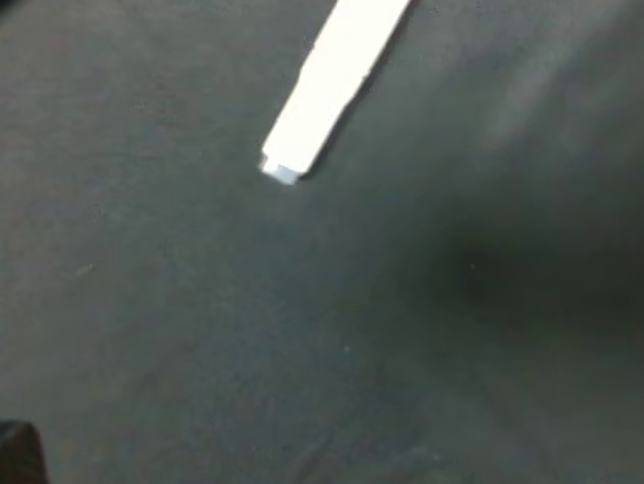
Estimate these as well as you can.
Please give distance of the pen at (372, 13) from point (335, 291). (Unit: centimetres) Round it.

Around 8 centimetres

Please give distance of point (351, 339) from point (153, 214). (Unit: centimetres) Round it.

Around 7 centimetres

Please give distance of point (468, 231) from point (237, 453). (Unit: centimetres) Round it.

Around 10 centimetres

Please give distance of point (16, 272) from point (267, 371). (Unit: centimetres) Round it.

Around 8 centimetres

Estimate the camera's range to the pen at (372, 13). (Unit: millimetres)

Around 256 millimetres

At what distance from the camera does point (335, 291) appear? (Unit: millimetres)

Around 277 millimetres

